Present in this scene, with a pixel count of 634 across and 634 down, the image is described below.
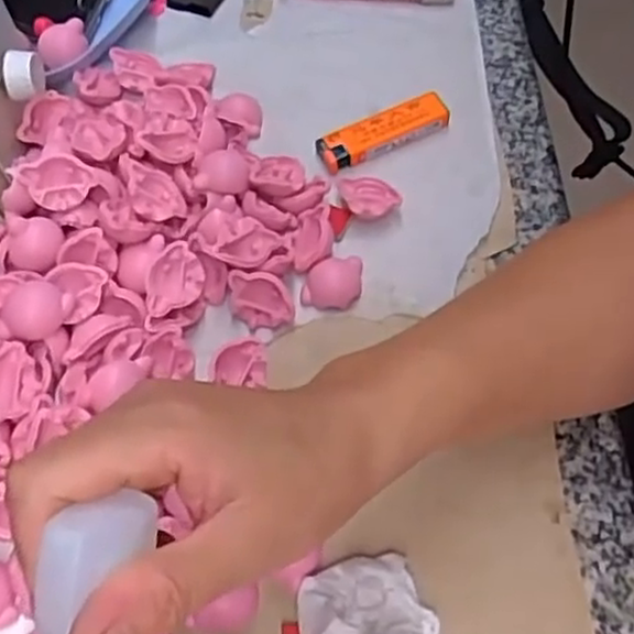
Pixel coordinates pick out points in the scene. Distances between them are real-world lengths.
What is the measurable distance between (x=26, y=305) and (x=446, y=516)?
0.219 meters

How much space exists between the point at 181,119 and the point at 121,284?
105 mm

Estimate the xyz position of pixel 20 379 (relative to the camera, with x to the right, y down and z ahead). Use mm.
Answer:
(-134, 26, 376)

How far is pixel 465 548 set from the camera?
0.372m

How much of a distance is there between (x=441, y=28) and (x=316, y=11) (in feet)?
0.281

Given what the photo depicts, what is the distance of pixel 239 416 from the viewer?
10.11 inches

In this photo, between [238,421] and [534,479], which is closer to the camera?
[238,421]

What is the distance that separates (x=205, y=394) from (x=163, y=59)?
328mm

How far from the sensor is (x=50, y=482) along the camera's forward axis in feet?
0.749

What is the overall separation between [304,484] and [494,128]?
0.944 feet

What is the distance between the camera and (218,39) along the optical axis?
506 mm

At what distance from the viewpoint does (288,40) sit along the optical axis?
0.511 meters

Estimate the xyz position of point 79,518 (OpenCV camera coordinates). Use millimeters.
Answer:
(-63, 53, 226)

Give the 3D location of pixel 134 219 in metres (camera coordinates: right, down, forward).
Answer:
(-0.093, -0.051, 0.410)

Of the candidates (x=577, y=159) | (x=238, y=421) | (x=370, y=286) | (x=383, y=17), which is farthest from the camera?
(x=577, y=159)

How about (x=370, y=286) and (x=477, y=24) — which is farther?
(x=477, y=24)

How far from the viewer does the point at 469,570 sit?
36.8cm

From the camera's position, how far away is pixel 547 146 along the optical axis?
0.465m

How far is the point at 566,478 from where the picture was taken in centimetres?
38.3

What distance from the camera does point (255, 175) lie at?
426mm

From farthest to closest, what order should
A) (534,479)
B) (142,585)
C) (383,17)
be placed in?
(383,17) → (534,479) → (142,585)

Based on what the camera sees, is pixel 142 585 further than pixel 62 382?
No

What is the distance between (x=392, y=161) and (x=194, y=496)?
0.267 m
